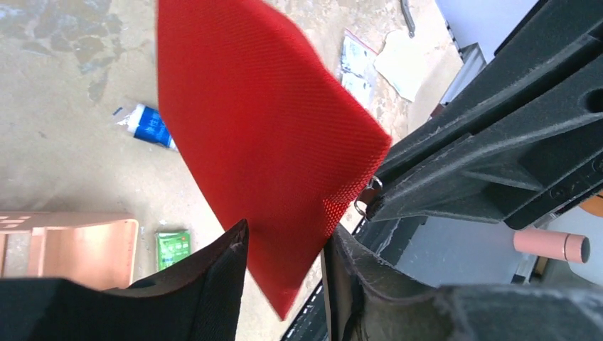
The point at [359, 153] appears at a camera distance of 9 cm.
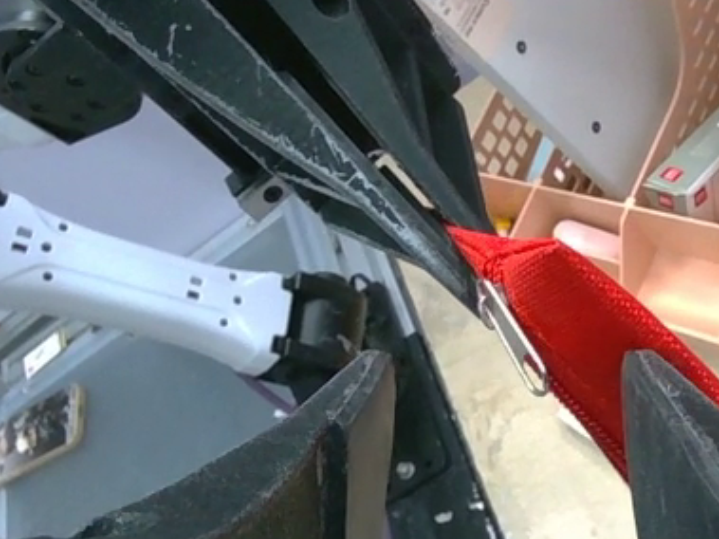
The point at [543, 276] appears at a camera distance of 16 cm.
